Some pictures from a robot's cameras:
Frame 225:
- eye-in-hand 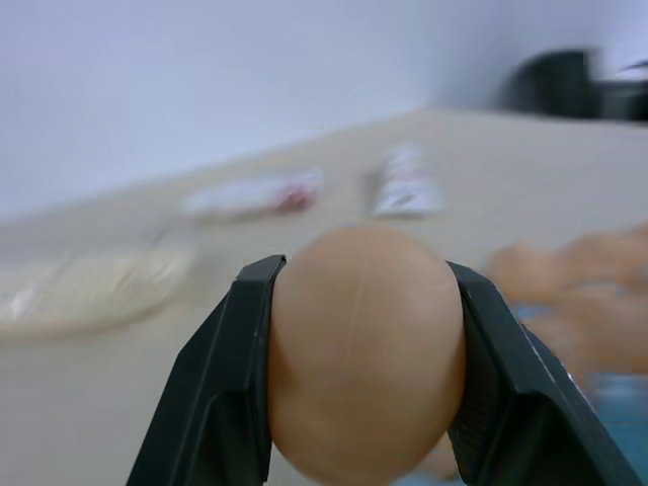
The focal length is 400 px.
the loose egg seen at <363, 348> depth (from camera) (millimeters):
65
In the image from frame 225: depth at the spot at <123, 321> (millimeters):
279
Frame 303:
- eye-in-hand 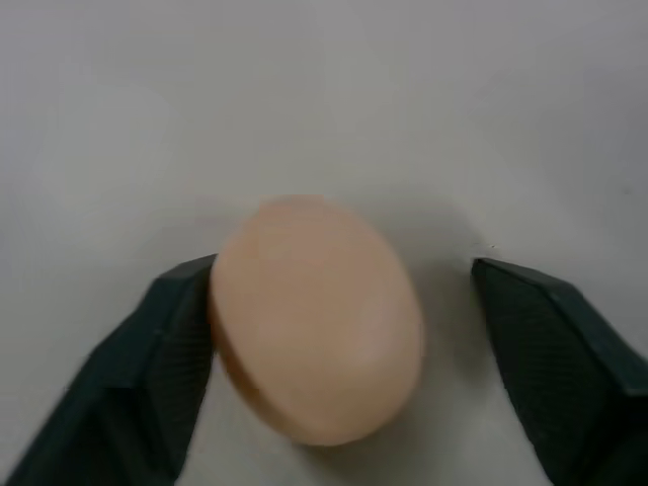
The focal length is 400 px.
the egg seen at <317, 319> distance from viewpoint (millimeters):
73
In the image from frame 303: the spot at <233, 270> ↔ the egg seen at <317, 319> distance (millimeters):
20
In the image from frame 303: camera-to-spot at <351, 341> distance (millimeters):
72
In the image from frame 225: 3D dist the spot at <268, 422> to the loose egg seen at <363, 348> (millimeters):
22
